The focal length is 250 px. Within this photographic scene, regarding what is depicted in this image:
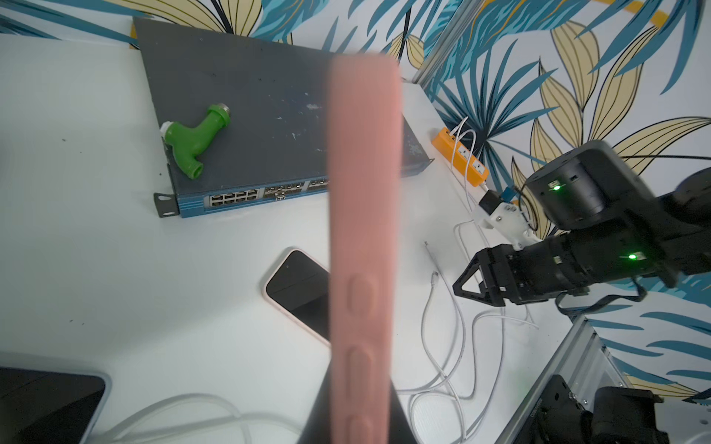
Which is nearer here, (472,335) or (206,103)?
(206,103)

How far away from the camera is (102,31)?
14.33 inches

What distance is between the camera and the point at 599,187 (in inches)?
9.10

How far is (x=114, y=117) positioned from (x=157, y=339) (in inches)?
10.81

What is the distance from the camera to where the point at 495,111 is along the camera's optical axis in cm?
64.7

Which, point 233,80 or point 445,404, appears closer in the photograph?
point 445,404

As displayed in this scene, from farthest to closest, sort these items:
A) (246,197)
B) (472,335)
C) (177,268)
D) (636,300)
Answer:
(636,300) → (472,335) → (246,197) → (177,268)

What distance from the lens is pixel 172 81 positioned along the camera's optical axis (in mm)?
331

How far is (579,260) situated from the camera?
0.259 metres

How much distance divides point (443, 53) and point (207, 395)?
2.838ft

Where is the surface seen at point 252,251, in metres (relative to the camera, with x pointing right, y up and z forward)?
(-0.134, -0.037, 0.323)

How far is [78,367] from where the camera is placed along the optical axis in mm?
216

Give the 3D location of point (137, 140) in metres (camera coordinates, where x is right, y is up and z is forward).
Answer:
(-0.283, 0.098, 0.322)

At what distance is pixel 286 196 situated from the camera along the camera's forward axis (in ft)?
1.227

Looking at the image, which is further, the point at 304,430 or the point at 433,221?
the point at 433,221

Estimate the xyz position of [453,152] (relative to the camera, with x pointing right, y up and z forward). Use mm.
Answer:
(242, 158, 614)

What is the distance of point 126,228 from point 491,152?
0.766 metres

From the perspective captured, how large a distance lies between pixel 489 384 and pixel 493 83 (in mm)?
637

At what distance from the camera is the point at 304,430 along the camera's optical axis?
0.202 feet

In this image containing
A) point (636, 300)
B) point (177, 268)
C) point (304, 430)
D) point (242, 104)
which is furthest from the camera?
point (636, 300)

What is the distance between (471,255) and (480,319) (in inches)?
4.79

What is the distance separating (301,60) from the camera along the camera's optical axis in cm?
47.6

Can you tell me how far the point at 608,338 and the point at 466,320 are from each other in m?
0.420
